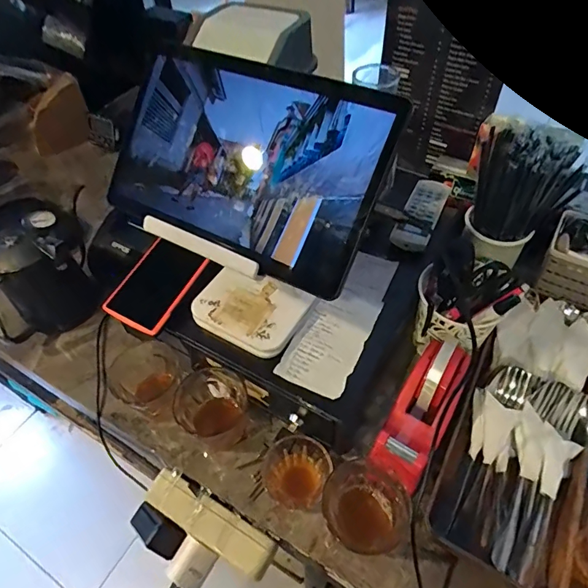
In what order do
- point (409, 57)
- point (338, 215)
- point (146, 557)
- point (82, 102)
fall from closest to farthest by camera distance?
point (338, 215)
point (409, 57)
point (82, 102)
point (146, 557)

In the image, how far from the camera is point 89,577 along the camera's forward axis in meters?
1.31

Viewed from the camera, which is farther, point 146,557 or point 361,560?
point 146,557

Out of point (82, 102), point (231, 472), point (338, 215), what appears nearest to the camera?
point (338, 215)

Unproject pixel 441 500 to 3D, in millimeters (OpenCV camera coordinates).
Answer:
(157, 219, 450)

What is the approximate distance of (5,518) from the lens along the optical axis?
1319 millimetres

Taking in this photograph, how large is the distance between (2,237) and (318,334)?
0.41m

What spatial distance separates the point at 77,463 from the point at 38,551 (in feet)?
0.86

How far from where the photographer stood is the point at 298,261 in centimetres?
33.5

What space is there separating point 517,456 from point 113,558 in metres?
1.39

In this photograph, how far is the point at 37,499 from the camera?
1371 millimetres

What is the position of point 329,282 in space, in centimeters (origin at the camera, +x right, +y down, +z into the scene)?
(2.8, -0.9, 32.8)

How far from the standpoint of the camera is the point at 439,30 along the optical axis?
67.5cm

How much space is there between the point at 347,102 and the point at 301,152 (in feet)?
0.16

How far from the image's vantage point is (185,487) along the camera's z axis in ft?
1.58

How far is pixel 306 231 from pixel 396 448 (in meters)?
0.23

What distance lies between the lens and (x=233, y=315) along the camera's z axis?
46.7 cm

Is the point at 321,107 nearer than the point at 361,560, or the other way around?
the point at 321,107

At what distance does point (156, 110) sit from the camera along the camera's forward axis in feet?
1.31

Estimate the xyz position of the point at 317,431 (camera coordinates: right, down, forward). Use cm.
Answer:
(2.5, 15.1, 46.6)

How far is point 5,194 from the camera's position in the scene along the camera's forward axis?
31.66 inches

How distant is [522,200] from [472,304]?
0.14 m

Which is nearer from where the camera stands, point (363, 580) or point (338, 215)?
point (338, 215)
